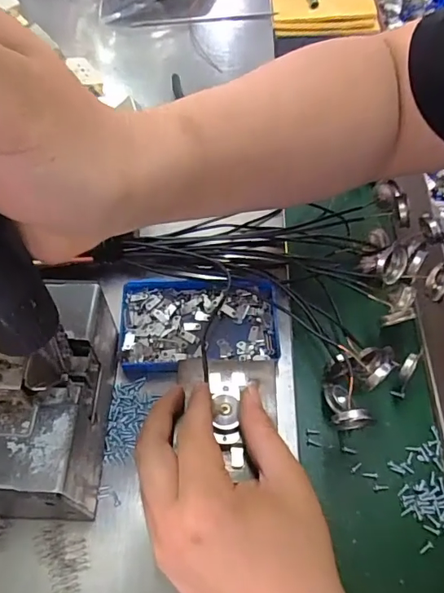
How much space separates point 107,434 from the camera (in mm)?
300

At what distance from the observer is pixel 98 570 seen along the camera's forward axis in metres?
0.259

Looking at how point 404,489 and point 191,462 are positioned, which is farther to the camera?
point 404,489

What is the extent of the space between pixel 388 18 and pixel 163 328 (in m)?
1.226

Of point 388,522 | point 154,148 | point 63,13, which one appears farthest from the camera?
point 63,13

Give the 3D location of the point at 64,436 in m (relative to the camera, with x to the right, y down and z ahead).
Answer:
(-0.079, 0.071, 0.224)

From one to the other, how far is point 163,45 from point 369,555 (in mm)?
641

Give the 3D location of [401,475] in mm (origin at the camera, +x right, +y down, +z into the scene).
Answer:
(121, 123, 315)

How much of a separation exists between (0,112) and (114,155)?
4.2 cm

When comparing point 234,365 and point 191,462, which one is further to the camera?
point 234,365

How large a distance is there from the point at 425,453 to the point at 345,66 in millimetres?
258

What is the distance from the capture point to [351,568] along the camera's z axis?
0.283m

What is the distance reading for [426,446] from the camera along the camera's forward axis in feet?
1.071

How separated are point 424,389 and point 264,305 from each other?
0.133 m

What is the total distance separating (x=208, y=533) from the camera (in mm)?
204

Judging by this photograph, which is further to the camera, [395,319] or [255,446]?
[395,319]

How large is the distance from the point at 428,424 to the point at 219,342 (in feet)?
0.525

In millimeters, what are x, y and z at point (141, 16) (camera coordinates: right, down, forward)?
(-105, -351, 608)

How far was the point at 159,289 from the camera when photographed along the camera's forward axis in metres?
0.355

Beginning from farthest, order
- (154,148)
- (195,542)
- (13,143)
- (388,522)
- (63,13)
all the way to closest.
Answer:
(63,13) > (388,522) > (195,542) > (154,148) > (13,143)

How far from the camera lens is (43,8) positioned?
643 millimetres

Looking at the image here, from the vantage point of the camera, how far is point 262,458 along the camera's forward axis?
249mm

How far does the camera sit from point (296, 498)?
23.8 cm
